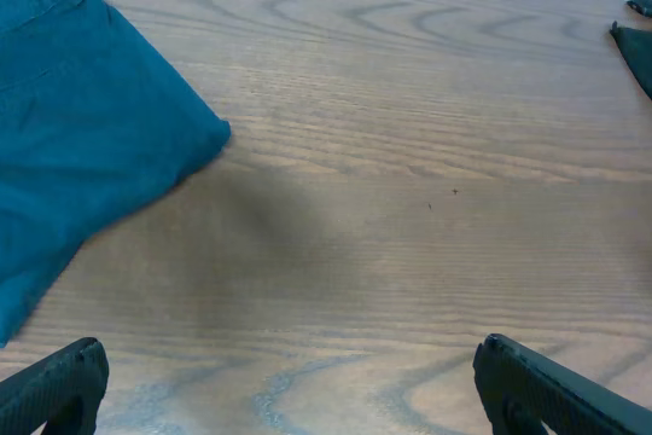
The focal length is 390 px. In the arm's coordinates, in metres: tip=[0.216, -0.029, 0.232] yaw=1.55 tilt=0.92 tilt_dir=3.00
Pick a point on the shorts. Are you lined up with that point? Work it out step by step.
Shorts: at (13, 158)
Going straight down, the gripper lands at: (241, 392)
Offset right in the picture ≈ -0.188 m
Offset up in the picture ≈ 0.159 m
Picture right, in the arm's axes = (cos(yaw), sin(yaw)) = (cos(1.55), sin(1.55)) = (0.021, 1.000)
Picture up, in the arm's axes = (-sin(yaw), cos(yaw)) = (-1.000, 0.021)
Move = offset right × picture right + offset up × picture up = -0.188 × (0.021, 1.000) + 0.159 × (-1.000, 0.021) = (-0.163, -0.185) m
New position = tip + move = (0.216, -0.029) + (-0.163, -0.185) = (0.053, -0.214) m
Length of the move = √((-0.163)² + (-0.185)²) = 0.247 m
Lined up (within 0.02 m)? 0.247 ≥ 0.02, so no
